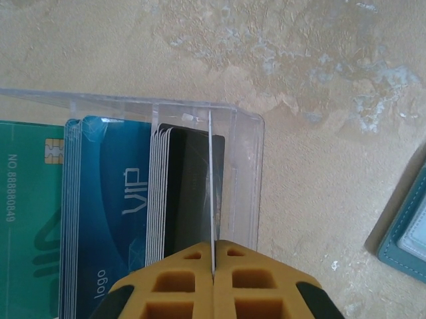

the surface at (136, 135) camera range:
11.3 cm
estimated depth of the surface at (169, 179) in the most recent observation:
10.1 cm
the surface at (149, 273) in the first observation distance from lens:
6.9 cm
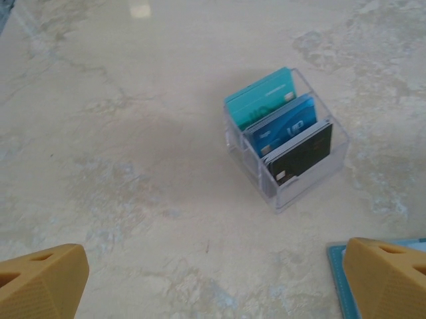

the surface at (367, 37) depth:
40.7 cm
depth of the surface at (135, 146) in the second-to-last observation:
11.3 cm
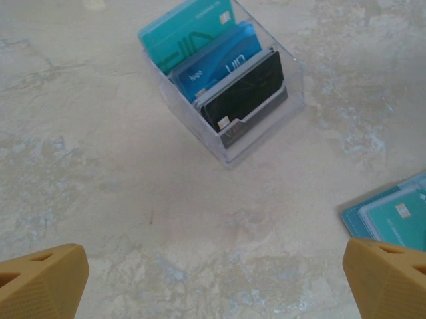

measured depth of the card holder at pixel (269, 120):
25.1 cm
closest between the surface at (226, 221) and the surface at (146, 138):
The surface at (226, 221)
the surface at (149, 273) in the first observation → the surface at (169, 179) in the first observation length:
3.9 cm
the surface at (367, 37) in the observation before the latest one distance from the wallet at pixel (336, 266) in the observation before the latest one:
35.6 cm
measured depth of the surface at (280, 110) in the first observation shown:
15.4 cm
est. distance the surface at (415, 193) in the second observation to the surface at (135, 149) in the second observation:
33.9 cm
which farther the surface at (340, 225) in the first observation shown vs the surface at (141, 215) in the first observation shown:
The surface at (340, 225) in the first observation shown
